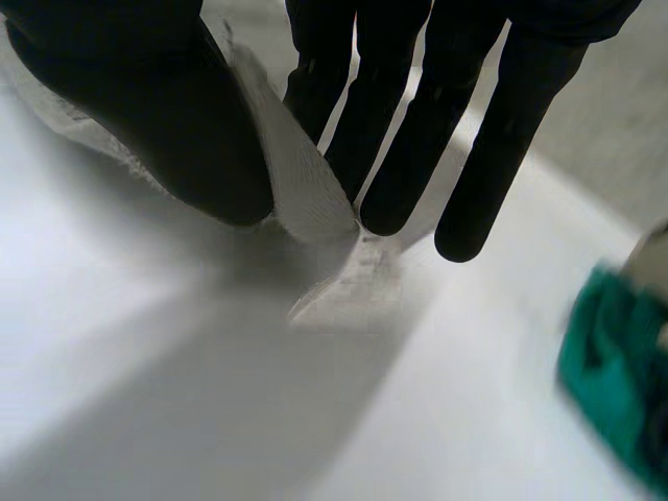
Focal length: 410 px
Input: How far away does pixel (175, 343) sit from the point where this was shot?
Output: 153 mm
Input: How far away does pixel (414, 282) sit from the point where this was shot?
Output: 224 mm
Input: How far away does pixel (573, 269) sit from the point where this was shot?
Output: 320 mm
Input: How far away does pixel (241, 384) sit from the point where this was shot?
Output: 153 mm
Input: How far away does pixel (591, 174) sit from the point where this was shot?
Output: 555 mm
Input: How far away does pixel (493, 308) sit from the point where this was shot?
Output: 241 mm
